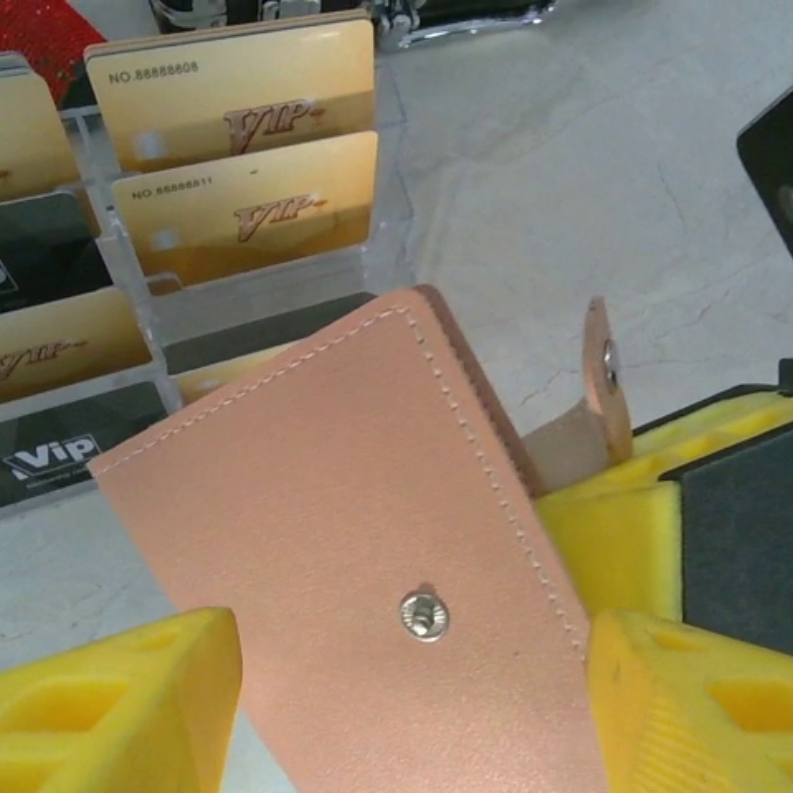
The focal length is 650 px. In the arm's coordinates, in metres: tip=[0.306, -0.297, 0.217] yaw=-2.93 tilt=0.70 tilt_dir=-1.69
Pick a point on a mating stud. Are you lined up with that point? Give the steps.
Mating stud: at (423, 615)
Spot straight below the gripper: (382, 624)
Gap right in the image: about 0.006 m
Gap up in the image: about 0.002 m
Image right, in the arm's axes = (cos(yaw), sin(yaw)) = (cos(-2.93), sin(-2.93)) = (-0.978, -0.210)
Image up, in the arm's axes = (-sin(yaw), cos(yaw)) = (0.210, -0.978)
Move = gap right * image right + gap up * image up = 0.006 * (-0.978, -0.210) + 0.002 * (0.210, -0.978) = (-0.005, -0.003) m
Goal = tip + move = (0.306, -0.297) + (-0.005, -0.003) = (0.301, -0.300) m
Distance to move = sqrt((-0.005)^2 + (-0.003)^2) = 0.006 m
Lined up (within 0.02 m)? 0.006 < 0.02, so yes
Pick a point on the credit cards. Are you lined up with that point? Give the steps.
Credit cards: at (246, 126)
Spot straight below the gripper: (382, 624)
Gap right in the image: about -0.027 m
Gap up in the image: about 0.144 m
Image right, in the arm's axes = (cos(yaw), sin(yaw)) = (cos(-2.93), sin(-2.93)) = (-0.978, -0.210)
Image up, in the arm's axes = (-sin(yaw), cos(yaw)) = (0.210, -0.978)
Move = gap right * image right + gap up * image up = -0.027 * (-0.978, -0.210) + 0.144 * (0.210, -0.978) = (0.057, -0.135) m
Goal = tip + move = (0.306, -0.297) + (0.057, -0.135) = (0.363, -0.432) m
Distance to move = sqrt(0.057^2 + (-0.135)^2) = 0.147 m
Lined up (within 0.02 m)? 0.147 >= 0.02, so no
